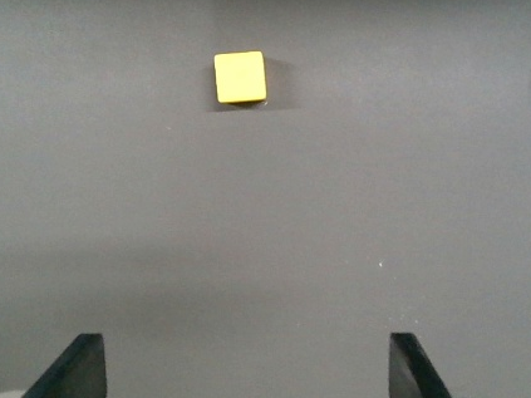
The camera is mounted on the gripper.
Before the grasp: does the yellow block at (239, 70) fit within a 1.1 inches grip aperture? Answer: No
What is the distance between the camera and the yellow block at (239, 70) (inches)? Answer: The yellow block at (239, 70) sits about 19.9 inches away.
